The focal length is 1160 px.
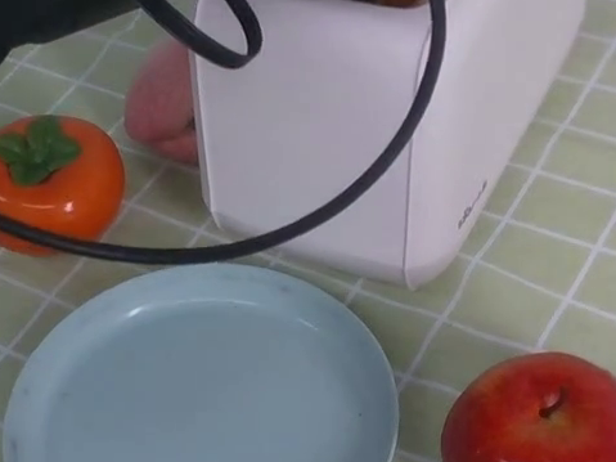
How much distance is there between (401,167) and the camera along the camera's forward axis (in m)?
0.528

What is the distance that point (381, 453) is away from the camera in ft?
1.742

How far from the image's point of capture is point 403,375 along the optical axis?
0.579 m

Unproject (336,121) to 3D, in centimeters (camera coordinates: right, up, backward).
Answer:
(1.2, 4.8, -52.6)

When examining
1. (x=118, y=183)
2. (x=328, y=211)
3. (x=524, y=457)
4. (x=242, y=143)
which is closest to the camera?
(x=524, y=457)

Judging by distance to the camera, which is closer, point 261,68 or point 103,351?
point 261,68

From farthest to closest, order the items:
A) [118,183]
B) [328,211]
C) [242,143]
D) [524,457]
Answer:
1. [118,183]
2. [242,143]
3. [328,211]
4. [524,457]

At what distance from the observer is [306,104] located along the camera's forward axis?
526 mm

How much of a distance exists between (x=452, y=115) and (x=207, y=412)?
0.182 m

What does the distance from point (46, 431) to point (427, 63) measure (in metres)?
0.250

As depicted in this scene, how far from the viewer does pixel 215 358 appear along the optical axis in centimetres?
58.7

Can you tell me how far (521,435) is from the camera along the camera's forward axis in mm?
471

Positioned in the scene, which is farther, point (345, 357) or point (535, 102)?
point (535, 102)

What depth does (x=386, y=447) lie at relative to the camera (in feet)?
1.747

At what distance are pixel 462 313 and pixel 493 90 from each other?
0.116 m

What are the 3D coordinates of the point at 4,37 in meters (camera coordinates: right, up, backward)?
(-0.103, 0.066, -0.394)

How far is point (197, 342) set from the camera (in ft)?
1.947

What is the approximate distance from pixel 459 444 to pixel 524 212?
0.646 ft

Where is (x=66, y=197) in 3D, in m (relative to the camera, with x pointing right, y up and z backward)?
(-0.126, 0.018, -0.606)

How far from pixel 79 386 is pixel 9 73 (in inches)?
10.97

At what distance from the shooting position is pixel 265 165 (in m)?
0.564

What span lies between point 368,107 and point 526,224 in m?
0.166

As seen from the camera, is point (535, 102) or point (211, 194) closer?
point (211, 194)
